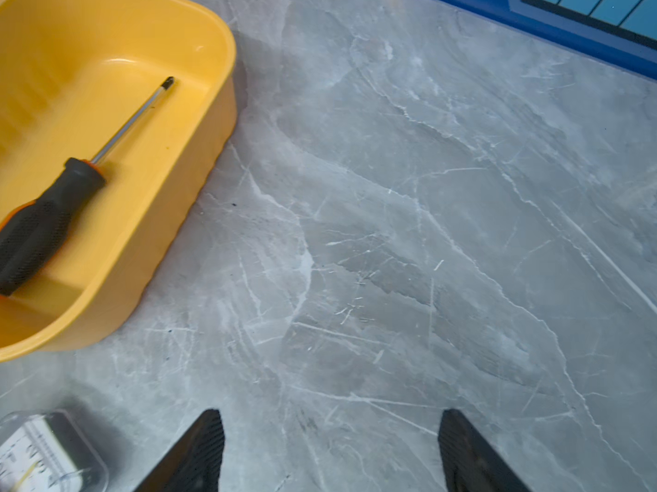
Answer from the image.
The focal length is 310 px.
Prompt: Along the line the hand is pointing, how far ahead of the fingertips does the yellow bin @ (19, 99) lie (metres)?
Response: 0.196

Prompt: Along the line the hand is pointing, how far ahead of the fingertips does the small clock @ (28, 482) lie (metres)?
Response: 0.032

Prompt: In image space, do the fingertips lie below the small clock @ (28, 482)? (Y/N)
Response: N.

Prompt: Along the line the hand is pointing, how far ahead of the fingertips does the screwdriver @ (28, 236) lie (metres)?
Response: 0.121

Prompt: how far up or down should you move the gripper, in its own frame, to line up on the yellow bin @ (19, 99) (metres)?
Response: 0.076 up

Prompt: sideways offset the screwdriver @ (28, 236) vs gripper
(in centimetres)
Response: 19.6 to the left

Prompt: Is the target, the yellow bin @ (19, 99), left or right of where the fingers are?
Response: left

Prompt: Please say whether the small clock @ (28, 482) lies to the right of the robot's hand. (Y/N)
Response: N.

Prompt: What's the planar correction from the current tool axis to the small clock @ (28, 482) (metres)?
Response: 0.159 to the left / 0.086 down

